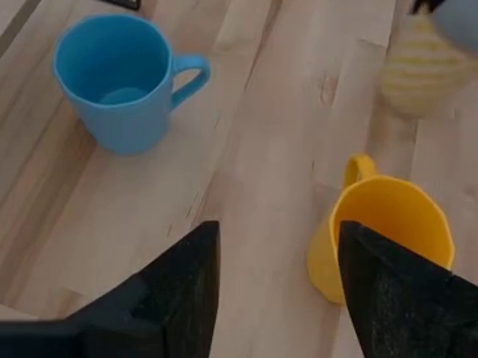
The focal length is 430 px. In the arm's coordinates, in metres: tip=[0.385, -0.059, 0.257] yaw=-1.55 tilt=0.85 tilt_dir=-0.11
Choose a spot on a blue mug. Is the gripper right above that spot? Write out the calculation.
Blue mug: at (116, 62)
Spot straight below the gripper: (212, 348)
Offset right in the picture ≈ -0.097 m
Offset up in the picture ≈ 0.224 m
Picture right, in the arm's axes = (cos(yaw), sin(yaw)) = (cos(-1.55), sin(-1.55)) = (0.021, -1.000)
Picture up, in the arm's axes = (-sin(yaw), cos(yaw)) = (1.000, 0.021)
Move = offset right × picture right + offset up × picture up = -0.097 × (0.021, -1.000) + 0.224 × (1.000, 0.021) = (0.222, 0.102) m
Goal = tip + move = (0.385, -0.059) + (0.222, 0.102) = (0.607, 0.043) m
Length of the move = √(0.222² + 0.102²) = 0.244 m
Lined up (within 0.02 m)? 0.244 ≥ 0.02, so no
